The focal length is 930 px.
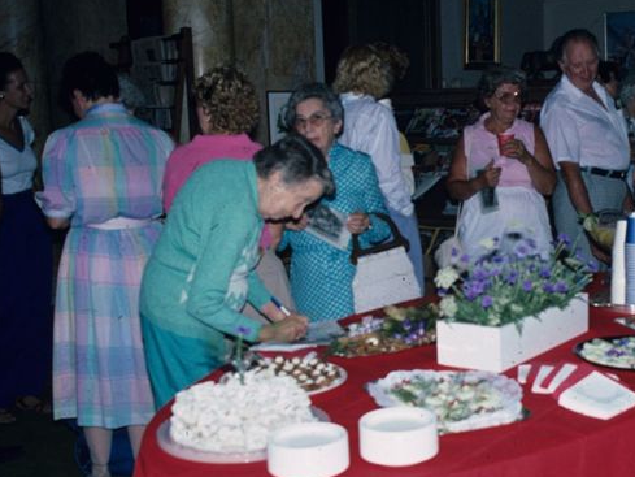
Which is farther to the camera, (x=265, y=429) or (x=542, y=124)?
(x=542, y=124)

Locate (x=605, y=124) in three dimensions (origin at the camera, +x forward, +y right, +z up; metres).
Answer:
(4.65, 1.48, 0.59)

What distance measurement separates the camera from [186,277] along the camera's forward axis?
2839mm

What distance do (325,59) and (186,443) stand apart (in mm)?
6270

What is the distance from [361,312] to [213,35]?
11.2 feet

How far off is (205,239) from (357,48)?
6.36ft

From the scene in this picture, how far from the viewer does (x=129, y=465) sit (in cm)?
421

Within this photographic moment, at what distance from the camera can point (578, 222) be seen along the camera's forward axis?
15.7ft

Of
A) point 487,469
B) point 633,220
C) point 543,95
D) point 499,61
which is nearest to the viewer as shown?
point 487,469

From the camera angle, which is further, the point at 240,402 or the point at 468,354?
the point at 468,354

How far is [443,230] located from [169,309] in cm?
390

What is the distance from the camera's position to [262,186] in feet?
8.77

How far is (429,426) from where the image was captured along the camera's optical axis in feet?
6.62

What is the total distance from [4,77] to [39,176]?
2041 mm

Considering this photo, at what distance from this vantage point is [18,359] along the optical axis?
5.19m

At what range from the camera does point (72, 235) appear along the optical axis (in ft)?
12.8

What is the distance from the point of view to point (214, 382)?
2.52 meters

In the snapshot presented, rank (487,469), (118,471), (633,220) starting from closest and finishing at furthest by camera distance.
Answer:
1. (487,469)
2. (633,220)
3. (118,471)

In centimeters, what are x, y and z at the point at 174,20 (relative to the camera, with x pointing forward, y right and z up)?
(630, -92, 143)

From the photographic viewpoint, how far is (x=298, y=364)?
8.41ft

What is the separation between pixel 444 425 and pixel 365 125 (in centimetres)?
234

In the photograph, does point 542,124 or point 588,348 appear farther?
point 542,124

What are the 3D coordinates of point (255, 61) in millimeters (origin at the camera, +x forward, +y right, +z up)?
(7316, -467, 1359)
